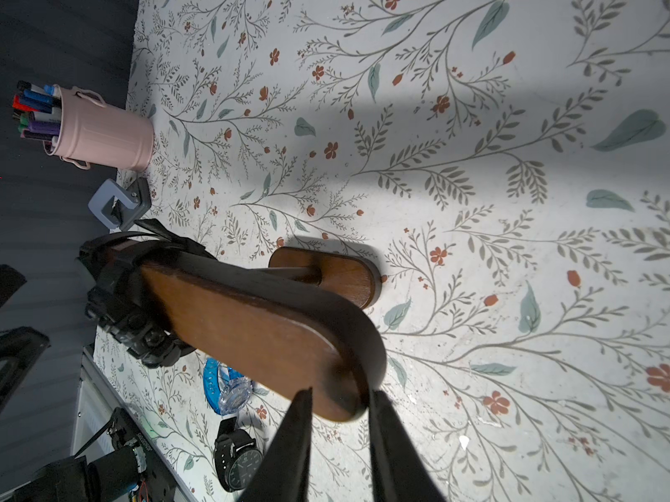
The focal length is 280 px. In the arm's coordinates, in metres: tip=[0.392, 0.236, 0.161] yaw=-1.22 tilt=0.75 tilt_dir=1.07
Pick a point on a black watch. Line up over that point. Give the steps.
Black watch: at (238, 457)
Going straight down, the gripper lands at: (345, 405)
Gap right in the picture: about -0.213 m
Gap up in the picture: about -0.150 m
Picture right, in the arm's axes = (cos(yaw), sin(yaw)) = (cos(-1.22), sin(-1.22)) = (0.344, -0.939)
Picture up, in the arm's axes = (-sin(yaw), cos(yaw)) = (0.939, 0.344)
Move = gap right * picture right + gap up * picture up = -0.213 * (0.344, -0.939) + (-0.150) * (0.939, 0.344) = (-0.214, 0.148) m
Goal = tip + move = (0.392, 0.236) + (-0.214, 0.148) = (0.178, 0.384) m
Distance to move = sqrt((-0.214)^2 + 0.148^2) = 0.260 m
Lined up before moving (within 0.02 m)? 0.260 >= 0.02, so no
